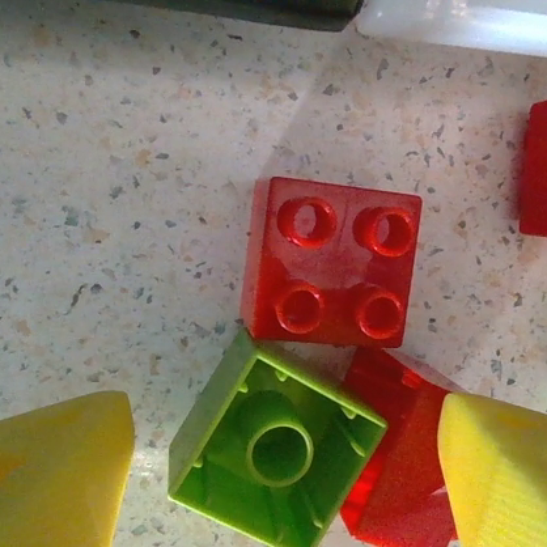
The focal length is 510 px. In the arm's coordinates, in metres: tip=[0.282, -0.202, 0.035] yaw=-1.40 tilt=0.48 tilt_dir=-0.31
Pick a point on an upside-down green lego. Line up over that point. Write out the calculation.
Upside-down green lego: pixel (278, 449)
Spot straight below the gripper: (276, 406)
Offset right in the image: about 0.000 m
Offset up in the image: about -0.010 m
Image right, in the arm's axes = (cos(yaw), sin(yaw)) = (cos(-1.40), sin(-1.40)) = (0.170, -0.985)
Image up, in the arm's axes = (-sin(yaw), cos(yaw)) = (0.985, 0.170)
Move = offset right * image right + offset up * image up = 0.000 * (0.170, -0.985) + (-0.010) * (0.985, 0.170) = (-0.010, -0.002) m
Goal = tip + move = (0.282, -0.202) + (-0.010, -0.002) = (0.272, -0.204) m
Distance to move = sqrt((-0.010)^2 + (-0.002)^2) = 0.010 m
Lined up already (within 0.02 m)? 0.010 < 0.02, so yes
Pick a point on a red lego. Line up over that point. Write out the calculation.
Red lego: pixel (395, 469)
Spot straight below the gripper: (276, 406)
Offset right in the image: about 0.022 m
Offset up in the image: about -0.013 m
Image right, in the arm's axes = (cos(yaw), sin(yaw)) = (cos(-1.40), sin(-1.40)) = (0.170, -0.985)
Image up, in the arm's axes = (-sin(yaw), cos(yaw)) = (0.985, 0.170)
Move = offset right * image right + offset up * image up = 0.022 * (0.170, -0.985) + (-0.013) * (0.985, 0.170) = (-0.009, -0.024) m
Goal = tip + move = (0.282, -0.202) + (-0.009, -0.024) = (0.273, -0.226) m
Distance to move = sqrt((-0.009)^2 + (-0.024)^2) = 0.026 m
Lined up already (within 0.02 m)? 0.026 >= 0.02, so no
